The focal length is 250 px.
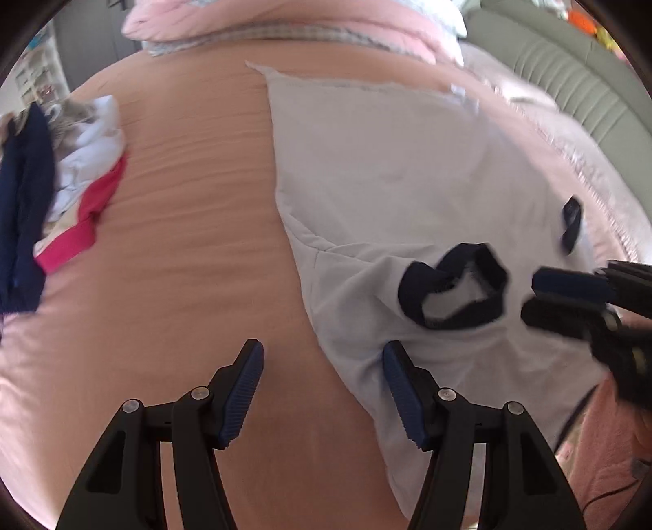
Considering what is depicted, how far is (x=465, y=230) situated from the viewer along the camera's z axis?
18.1cm

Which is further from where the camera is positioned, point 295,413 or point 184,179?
point 184,179

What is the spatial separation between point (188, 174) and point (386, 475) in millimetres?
261

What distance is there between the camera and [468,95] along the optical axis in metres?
0.356

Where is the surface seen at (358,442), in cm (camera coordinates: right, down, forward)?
(1.9, 8.9, 11.5)

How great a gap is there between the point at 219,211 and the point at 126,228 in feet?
0.275

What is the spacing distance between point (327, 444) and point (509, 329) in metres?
0.148

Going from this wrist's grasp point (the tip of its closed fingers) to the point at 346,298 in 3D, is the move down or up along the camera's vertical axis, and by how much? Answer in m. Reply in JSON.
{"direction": "up", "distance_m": 0.024}

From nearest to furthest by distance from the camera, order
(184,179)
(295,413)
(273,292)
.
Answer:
(295,413) < (273,292) < (184,179)

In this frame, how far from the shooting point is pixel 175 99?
0.243m

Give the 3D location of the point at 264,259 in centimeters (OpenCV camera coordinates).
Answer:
(-3.7, -1.1, 15.4)

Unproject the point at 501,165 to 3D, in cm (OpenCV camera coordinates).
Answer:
(23.2, -14.6, 24.2)

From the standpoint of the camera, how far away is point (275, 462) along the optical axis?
0.346ft

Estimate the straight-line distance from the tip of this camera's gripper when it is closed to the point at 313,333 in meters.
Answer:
0.010

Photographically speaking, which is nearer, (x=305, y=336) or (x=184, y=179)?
(x=305, y=336)

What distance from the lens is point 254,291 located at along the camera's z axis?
0.145 m

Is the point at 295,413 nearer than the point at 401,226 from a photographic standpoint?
Yes

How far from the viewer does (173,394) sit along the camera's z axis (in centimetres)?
11.4

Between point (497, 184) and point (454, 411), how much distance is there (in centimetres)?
26.7

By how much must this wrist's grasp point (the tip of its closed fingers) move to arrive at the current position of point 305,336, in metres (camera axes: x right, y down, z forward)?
(-0.009, -0.002, 0.006)

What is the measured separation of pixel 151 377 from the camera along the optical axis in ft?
0.377

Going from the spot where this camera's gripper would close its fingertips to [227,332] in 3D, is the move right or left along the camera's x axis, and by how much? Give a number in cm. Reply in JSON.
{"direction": "left", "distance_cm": 5.4}

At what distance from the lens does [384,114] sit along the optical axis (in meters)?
0.246

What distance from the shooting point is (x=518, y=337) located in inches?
5.67

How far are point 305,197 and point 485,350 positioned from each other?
16.5 centimetres

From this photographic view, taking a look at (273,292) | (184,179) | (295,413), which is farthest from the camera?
(184,179)

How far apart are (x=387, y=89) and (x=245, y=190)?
0.930 ft
